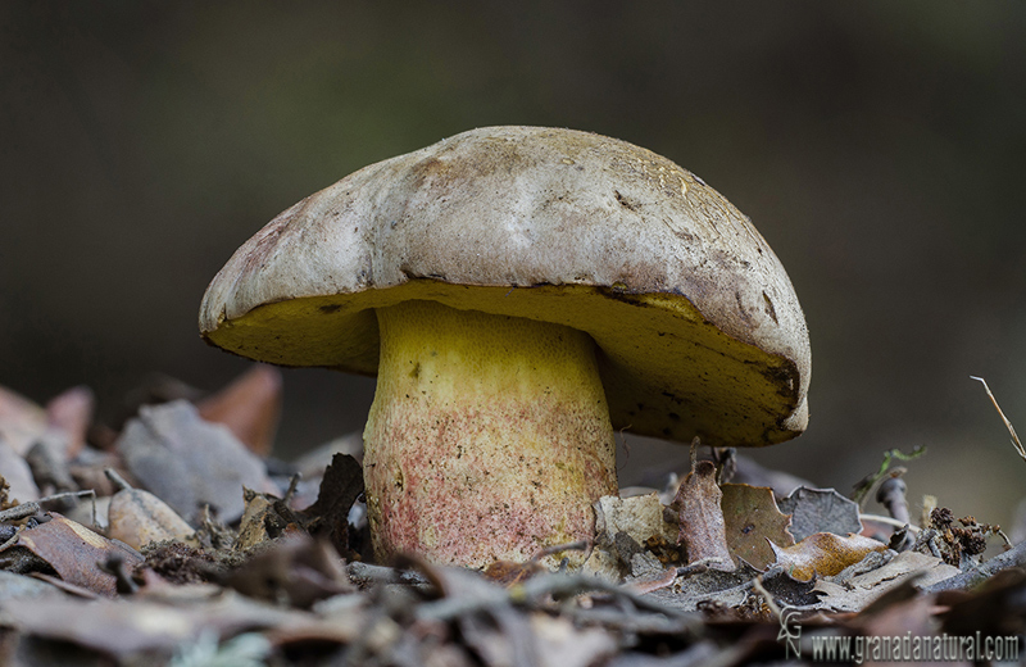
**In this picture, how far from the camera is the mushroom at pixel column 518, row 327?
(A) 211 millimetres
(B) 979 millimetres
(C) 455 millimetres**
(A)

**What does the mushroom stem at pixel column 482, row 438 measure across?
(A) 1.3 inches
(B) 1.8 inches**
(B)

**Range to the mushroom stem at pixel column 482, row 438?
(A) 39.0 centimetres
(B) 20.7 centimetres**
(B)

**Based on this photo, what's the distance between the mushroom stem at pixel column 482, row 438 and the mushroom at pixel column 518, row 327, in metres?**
0.021 metres

